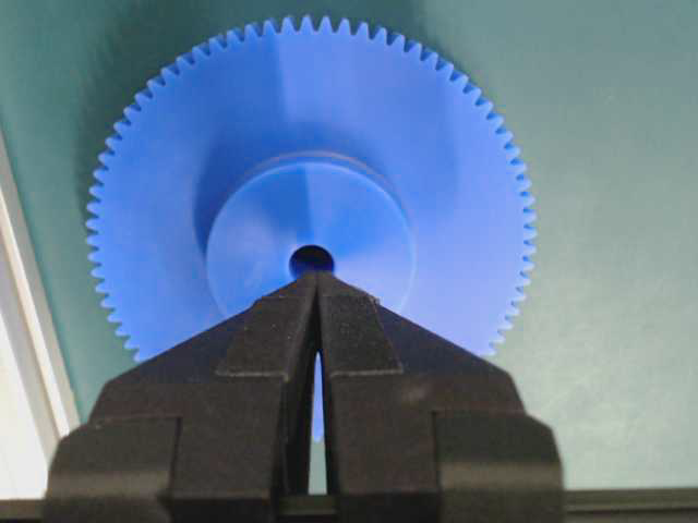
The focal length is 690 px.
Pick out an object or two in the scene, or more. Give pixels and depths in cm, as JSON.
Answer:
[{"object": "whole disc", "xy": [311, 185], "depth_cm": 17.9}]

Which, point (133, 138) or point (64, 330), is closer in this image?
point (133, 138)

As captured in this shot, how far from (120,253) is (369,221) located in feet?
0.231

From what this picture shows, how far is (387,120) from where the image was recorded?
18.3 cm

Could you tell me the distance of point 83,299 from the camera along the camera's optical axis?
0.213m

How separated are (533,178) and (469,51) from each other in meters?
0.041

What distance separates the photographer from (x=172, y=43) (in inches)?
7.31

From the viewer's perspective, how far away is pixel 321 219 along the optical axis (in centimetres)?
18.2

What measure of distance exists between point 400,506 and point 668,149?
160 millimetres

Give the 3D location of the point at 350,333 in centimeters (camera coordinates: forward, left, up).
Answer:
(11.7, -0.2, -1.3)

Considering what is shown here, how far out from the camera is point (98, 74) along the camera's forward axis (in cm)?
18.8

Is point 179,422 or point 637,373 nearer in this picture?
point 179,422

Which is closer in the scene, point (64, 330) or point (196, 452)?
point (196, 452)

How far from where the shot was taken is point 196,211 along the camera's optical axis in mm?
190

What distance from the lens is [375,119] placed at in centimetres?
18.2

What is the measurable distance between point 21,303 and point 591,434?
0.187 metres

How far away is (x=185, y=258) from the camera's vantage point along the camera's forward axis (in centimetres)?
19.4

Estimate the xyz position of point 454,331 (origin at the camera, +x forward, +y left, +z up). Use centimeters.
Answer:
(20.3, -3.4, -2.2)
